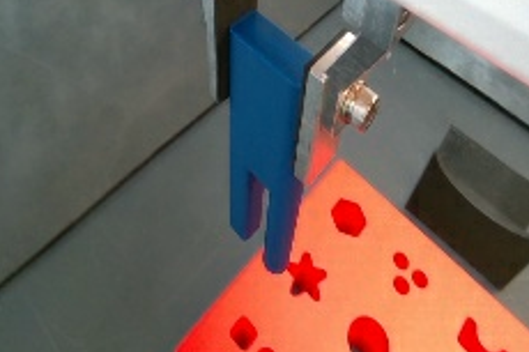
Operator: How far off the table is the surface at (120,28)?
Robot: 9.0 cm
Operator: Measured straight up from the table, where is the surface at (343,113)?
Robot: 25.3 cm
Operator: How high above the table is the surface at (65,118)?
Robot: 6.1 cm
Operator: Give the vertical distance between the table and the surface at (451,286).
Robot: 4.9 cm
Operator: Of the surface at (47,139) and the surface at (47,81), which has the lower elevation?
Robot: the surface at (47,139)
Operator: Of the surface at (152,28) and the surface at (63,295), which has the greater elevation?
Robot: the surface at (152,28)
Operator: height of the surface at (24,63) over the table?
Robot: 10.0 cm
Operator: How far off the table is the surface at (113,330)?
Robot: 0.0 cm
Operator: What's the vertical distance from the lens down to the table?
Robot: 33.2 cm
